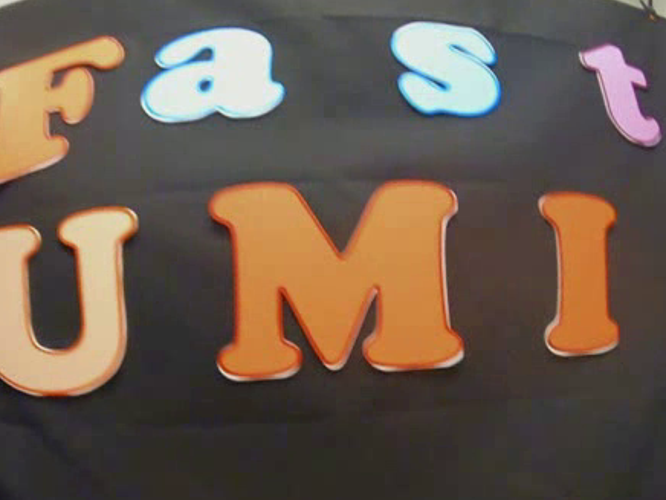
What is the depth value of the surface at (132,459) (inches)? 25.6in
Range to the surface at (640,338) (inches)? 25.5in
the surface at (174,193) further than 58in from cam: no
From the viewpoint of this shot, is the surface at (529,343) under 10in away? no
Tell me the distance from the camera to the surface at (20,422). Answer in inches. 25.2in
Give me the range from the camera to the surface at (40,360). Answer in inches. 25.7in
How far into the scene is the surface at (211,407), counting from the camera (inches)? 26.1in
